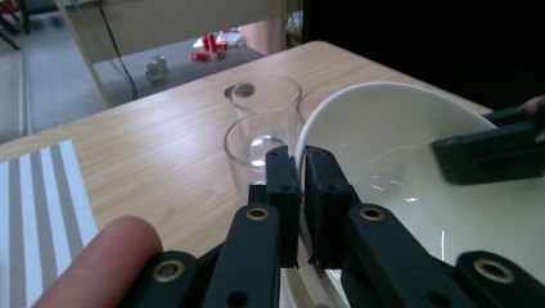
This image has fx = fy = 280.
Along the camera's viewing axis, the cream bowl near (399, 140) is 15.9 centimetres out.
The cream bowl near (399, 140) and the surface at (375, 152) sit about 1.4 centimetres from each other.
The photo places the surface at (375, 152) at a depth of 16.5 centimetres.
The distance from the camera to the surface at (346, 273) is 7.3 centimetres.
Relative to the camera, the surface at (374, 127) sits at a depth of 15.3 centimetres.
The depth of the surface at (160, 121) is 40.1 centimetres.
